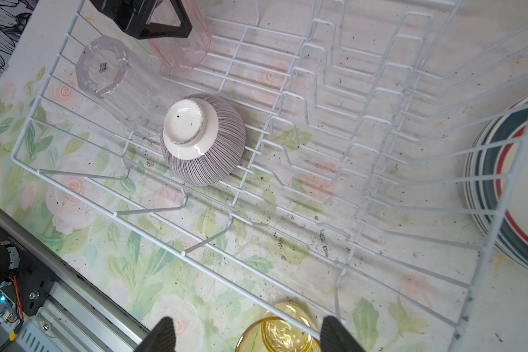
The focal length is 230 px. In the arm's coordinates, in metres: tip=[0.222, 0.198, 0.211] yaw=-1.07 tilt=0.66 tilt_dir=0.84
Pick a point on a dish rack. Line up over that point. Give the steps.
Dish rack: at (368, 180)
Going straight down, the gripper lands at: (285, 265)
Offset right in the picture ~ 0.103 m
Offset up in the picture ~ 0.095 m
Picture right, in the arm's axes = (cos(yaw), sin(yaw)) = (cos(-1.07), sin(-1.07)) = (0.480, -0.877)
Picture up, in the arm's axes = (-sin(yaw), cos(yaw)) = (0.877, 0.480)
Move = offset right * picture right + offset up * picture up = 0.103 * (0.480, -0.877) + 0.095 * (0.877, 0.480) = (0.133, -0.045) m
Target = tip + move = (0.222, 0.198) + (0.133, -0.045) = (0.355, 0.153) m
Length of the move = sqrt(0.133**2 + (-0.045)**2) = 0.140 m
Lined up before the move (within 0.02 m)? 0.140 >= 0.02, so no
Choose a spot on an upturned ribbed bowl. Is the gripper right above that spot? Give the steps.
Upturned ribbed bowl: at (203, 145)
Going straight down, the gripper lands at: (285, 265)
Offset right in the picture ~ -0.079 m
Offset up in the picture ~ 0.128 m
Picture right, in the arm's axes = (cos(yaw), sin(yaw)) = (cos(-1.07), sin(-1.07)) = (0.480, -0.877)
Picture up, in the arm's axes = (-sin(yaw), cos(yaw)) = (0.877, 0.480)
Move = offset right * picture right + offset up * picture up = -0.079 * (0.480, -0.877) + 0.128 * (0.877, 0.480) = (0.074, 0.131) m
Target = tip + move = (0.222, 0.198) + (0.074, 0.131) = (0.296, 0.329) m
Length of the move = sqrt(0.074**2 + 0.131**2) = 0.150 m
Lined up (within 0.02 m)? 0.150 >= 0.02, so no
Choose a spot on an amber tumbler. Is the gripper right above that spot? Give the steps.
Amber tumbler: at (280, 343)
Going straight down, the gripper lands at: (285, 265)
Offset right in the picture ~ -0.007 m
Offset up in the picture ~ -0.085 m
Picture right, in the arm's axes = (cos(yaw), sin(yaw)) = (cos(-1.07), sin(-1.07)) = (0.480, -0.877)
Picture up, in the arm's axes = (-sin(yaw), cos(yaw)) = (0.877, 0.480)
Move = offset right * picture right + offset up * picture up = -0.007 * (0.480, -0.877) + (-0.085) * (0.877, 0.480) = (-0.078, -0.035) m
Target = tip + move = (0.222, 0.198) + (-0.078, -0.035) = (0.144, 0.163) m
Length of the move = sqrt((-0.078)**2 + (-0.035)**2) = 0.085 m
Lined up (within 0.02 m)? 0.085 >= 0.02, so no
